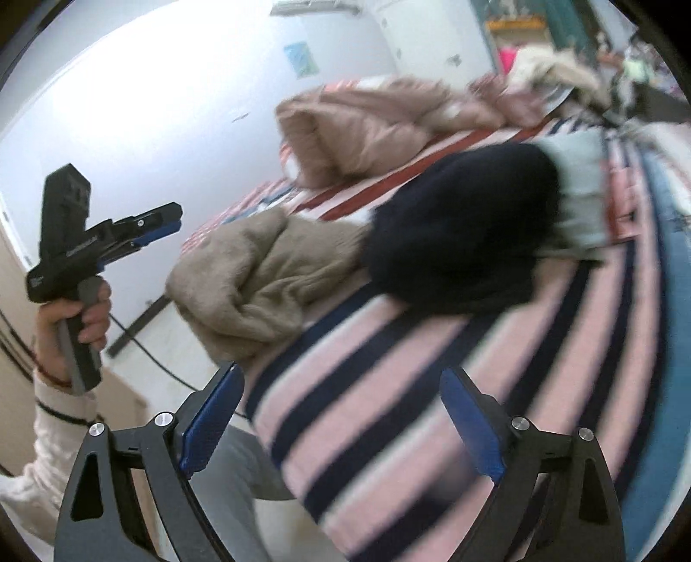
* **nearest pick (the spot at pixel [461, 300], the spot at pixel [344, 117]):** The spot at pixel [461, 300].
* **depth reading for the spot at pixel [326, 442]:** 7.4 in.
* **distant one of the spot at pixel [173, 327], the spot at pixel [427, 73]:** The spot at pixel [427, 73].
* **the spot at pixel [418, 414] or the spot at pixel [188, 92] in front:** The spot at pixel [418, 414].
